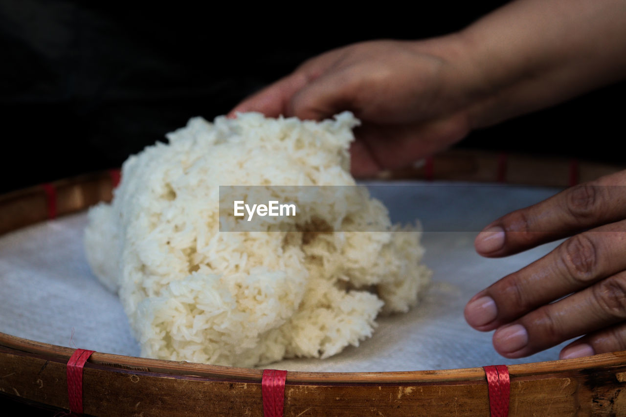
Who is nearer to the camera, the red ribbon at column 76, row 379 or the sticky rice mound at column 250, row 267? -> The red ribbon
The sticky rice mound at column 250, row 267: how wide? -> About 234 mm
